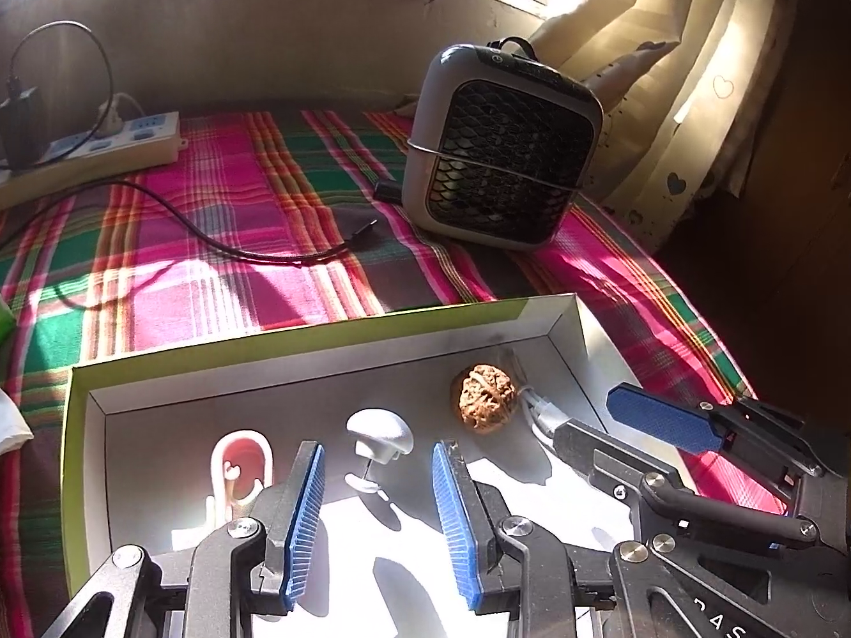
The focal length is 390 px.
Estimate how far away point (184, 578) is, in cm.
6.6
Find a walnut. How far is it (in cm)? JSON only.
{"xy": [483, 406], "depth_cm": 15.6}
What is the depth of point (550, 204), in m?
0.226
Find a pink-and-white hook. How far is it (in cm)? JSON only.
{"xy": [242, 467], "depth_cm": 12.4}
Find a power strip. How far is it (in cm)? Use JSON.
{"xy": [71, 154], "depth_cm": 22.5}
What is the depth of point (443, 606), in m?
0.121
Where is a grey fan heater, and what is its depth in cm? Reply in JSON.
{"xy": [506, 154], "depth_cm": 20.4}
